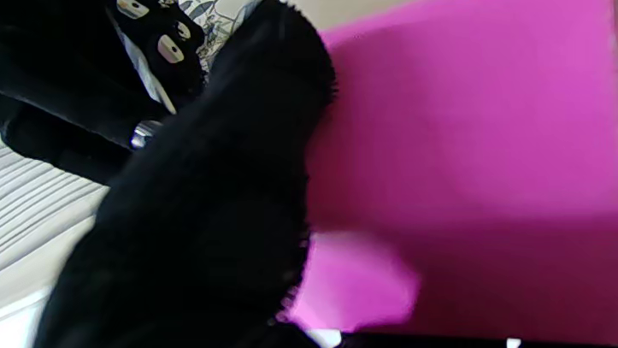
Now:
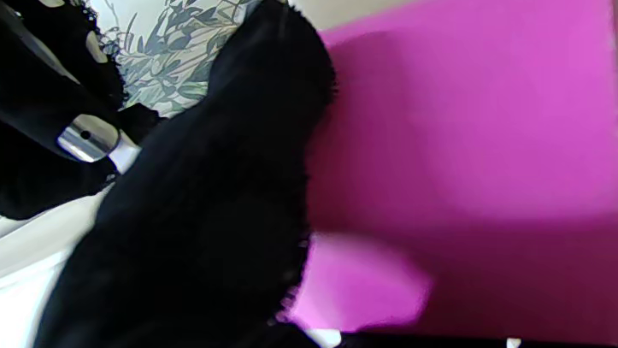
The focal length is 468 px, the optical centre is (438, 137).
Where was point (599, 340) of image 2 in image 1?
on the gripper
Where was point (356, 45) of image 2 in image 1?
on the gripper
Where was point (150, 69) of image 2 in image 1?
hidden
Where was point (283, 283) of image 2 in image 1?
on the gripper
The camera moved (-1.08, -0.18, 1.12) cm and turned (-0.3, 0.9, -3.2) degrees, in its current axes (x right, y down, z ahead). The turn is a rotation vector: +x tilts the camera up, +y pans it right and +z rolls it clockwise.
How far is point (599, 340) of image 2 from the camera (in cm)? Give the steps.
Match in image 1: it moves with the camera, so can't triangulate
Depth ≈ 8.8 cm
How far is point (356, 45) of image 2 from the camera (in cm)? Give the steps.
Match in image 1: it moves with the camera, so can't triangulate
Depth ≈ 10.4 cm
